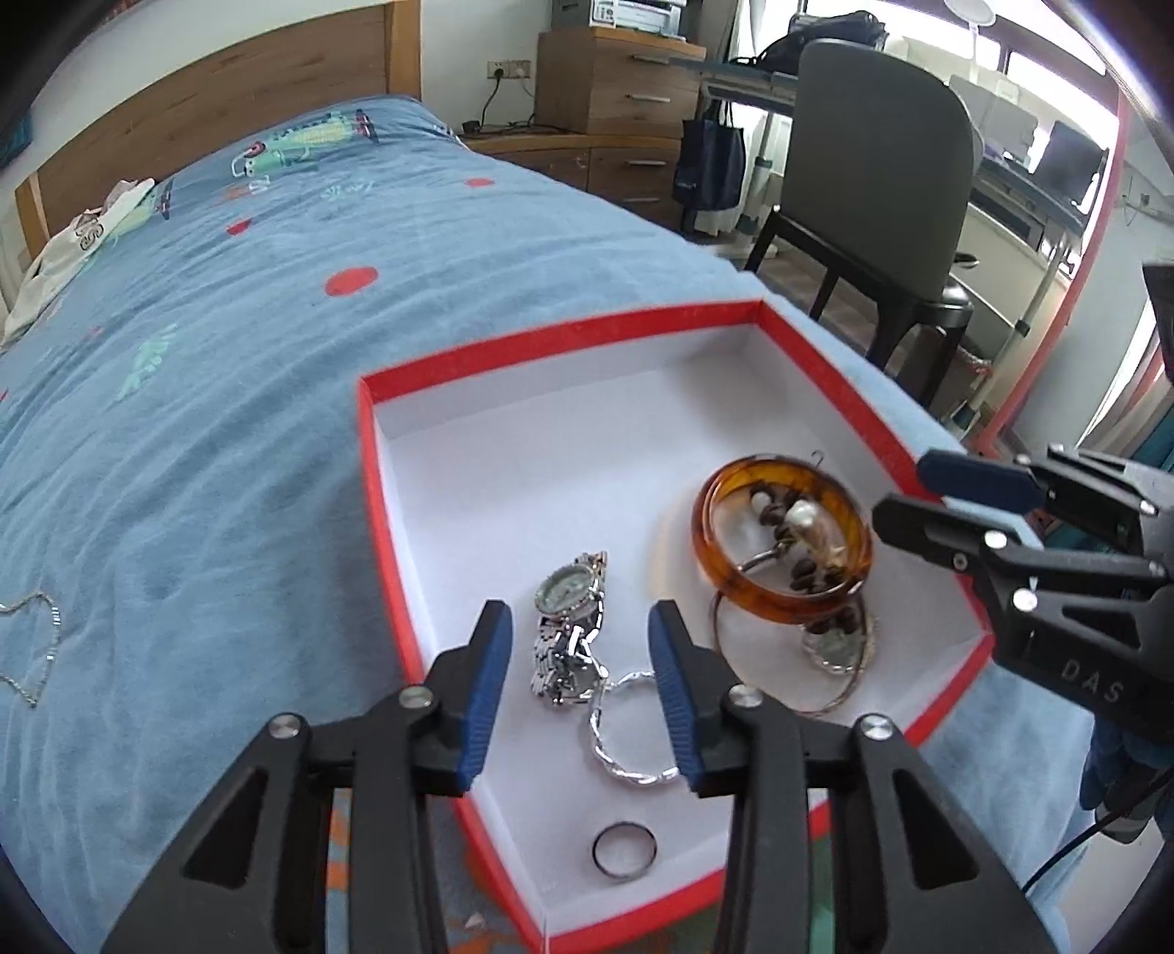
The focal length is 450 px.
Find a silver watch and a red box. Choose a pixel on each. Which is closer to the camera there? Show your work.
Silver watch: pixel (569, 632), depth: about 14.1 cm
Red box: pixel (544, 346), depth: about 18.7 cm
Depths: 14.1 < 18.7
Closer to the camera: silver watch
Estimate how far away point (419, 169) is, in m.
0.535
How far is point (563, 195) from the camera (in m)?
0.452
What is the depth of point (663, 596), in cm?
15.8
